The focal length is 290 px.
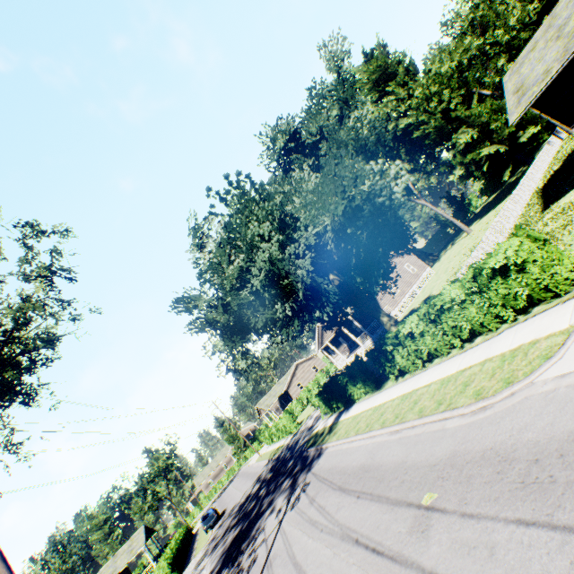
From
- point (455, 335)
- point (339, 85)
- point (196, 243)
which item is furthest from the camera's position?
point (339, 85)

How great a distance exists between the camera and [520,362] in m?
7.31

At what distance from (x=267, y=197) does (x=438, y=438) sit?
11.0 metres

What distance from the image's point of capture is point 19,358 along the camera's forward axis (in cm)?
1897

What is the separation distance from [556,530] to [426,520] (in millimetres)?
2806

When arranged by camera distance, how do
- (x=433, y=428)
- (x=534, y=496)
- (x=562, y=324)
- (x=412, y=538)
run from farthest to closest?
(x=433, y=428), (x=562, y=324), (x=412, y=538), (x=534, y=496)

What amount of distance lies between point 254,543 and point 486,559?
14.8 metres

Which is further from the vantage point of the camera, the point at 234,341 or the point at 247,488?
the point at 247,488

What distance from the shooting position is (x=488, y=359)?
8820 mm

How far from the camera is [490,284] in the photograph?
9.20m

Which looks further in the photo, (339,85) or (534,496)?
(339,85)

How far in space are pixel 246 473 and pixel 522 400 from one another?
169 feet

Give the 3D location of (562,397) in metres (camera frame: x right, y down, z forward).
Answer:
(5.29, 2.13, 5.51)

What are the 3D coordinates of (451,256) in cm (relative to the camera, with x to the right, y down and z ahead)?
(2109, -397, 3678)

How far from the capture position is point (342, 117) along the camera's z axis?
169 ft

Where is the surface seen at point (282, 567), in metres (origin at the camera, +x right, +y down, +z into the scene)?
(-0.17, 9.93, 10.16)

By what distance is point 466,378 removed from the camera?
902 centimetres

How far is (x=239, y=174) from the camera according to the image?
12.6 meters

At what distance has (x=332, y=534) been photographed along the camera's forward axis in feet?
29.4

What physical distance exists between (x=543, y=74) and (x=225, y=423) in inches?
2987

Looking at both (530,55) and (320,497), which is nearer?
(320,497)

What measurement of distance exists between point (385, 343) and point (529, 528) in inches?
402

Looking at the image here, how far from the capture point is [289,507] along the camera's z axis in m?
14.6
